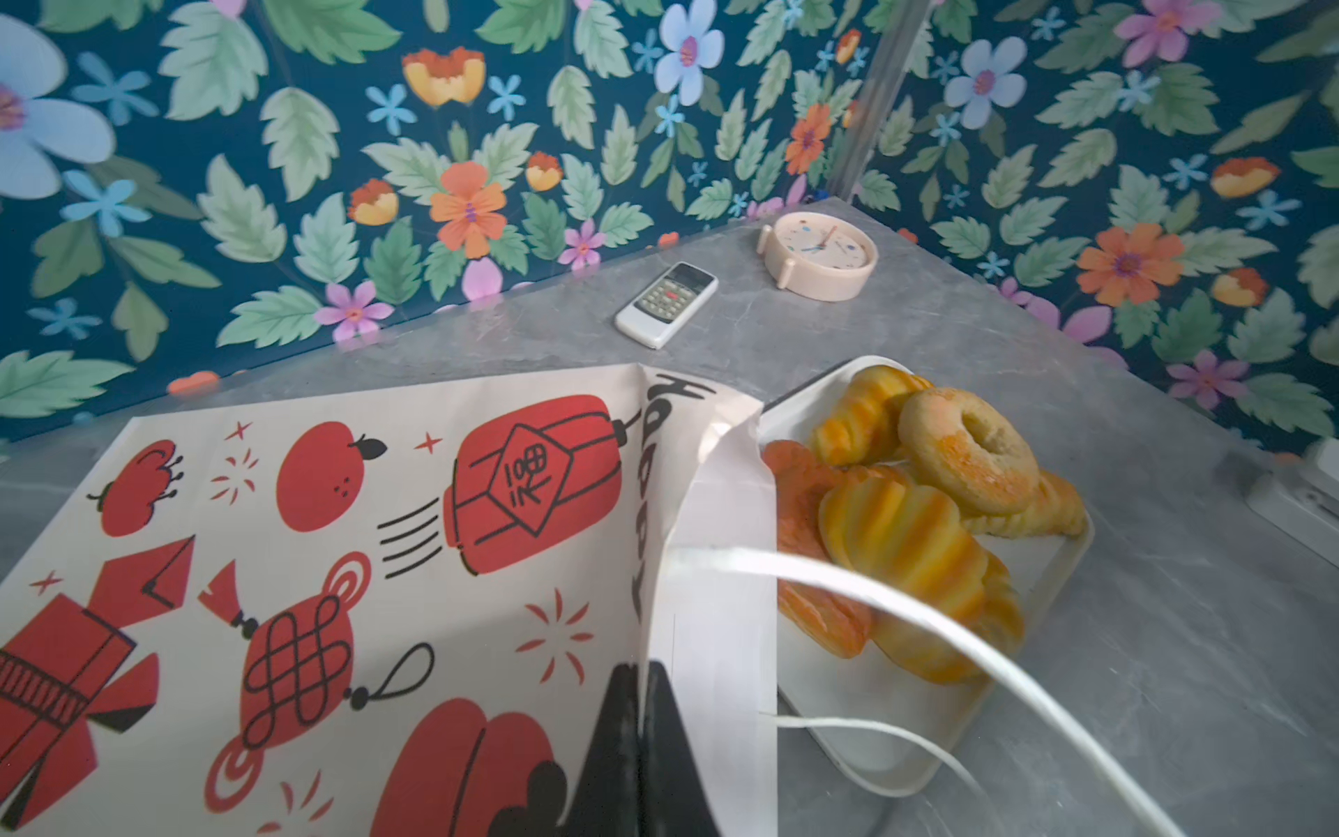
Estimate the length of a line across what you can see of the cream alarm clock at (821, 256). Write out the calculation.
Real size ≈ 13.4 cm
Edge pixels: (759, 236), (870, 273)
Apparent size = √((870 − 759)² + (273 − 236)²) = 117 px
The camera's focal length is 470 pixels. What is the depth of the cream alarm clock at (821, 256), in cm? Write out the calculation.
Distance = focal length × real size / apparent size = 470 × 13.4 / 117 = 53.8 cm
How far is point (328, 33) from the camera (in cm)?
31.5
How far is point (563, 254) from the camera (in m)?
0.53
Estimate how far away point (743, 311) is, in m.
0.51
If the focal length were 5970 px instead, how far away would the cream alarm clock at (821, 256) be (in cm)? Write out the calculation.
Distance = focal length × real size / apparent size = 5970 × 13.4 / 117 = 683.7 cm
